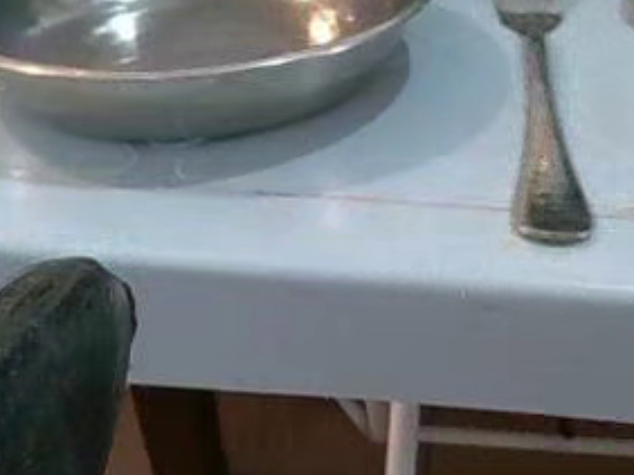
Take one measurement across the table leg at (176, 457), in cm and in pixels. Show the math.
True size ~ 7.3 cm
Opposite edges: (152, 461), (221, 450)
Size in pixels = sqrt((221 - 152)**2 + (461 - 450)**2) = 70 px
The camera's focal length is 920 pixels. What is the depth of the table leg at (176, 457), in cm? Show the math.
Depth = focal length * true size / size in pixels = 920 * 7.3 / 70 = 95.9 cm
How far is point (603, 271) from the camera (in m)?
0.203
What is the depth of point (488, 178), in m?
0.240
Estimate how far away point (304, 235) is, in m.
0.219
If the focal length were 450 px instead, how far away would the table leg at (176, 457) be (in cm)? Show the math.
Depth = focal length * true size / size in pixels = 450 * 7.3 / 70 = 46.9 cm
